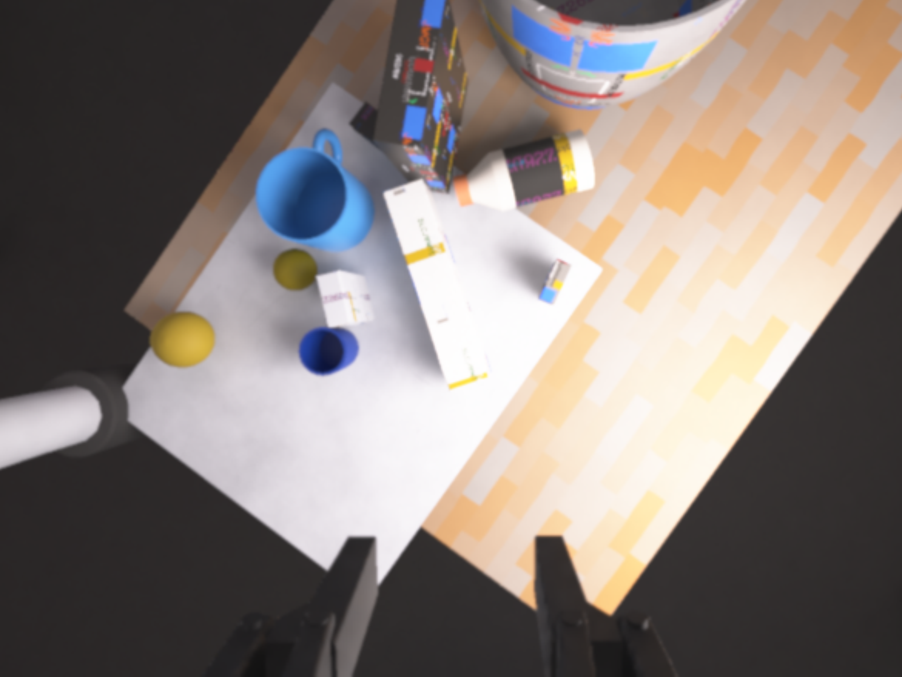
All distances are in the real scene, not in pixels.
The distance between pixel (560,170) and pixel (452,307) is 16 cm.
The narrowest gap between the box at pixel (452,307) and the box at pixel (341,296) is 6 cm.
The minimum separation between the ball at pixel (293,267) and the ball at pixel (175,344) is 8 cm.
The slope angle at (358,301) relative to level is 90°.
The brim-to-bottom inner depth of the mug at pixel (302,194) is 8 cm.
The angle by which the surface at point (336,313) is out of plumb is 89°.
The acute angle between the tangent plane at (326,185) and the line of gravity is 90°.
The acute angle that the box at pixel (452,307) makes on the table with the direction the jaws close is 71°.
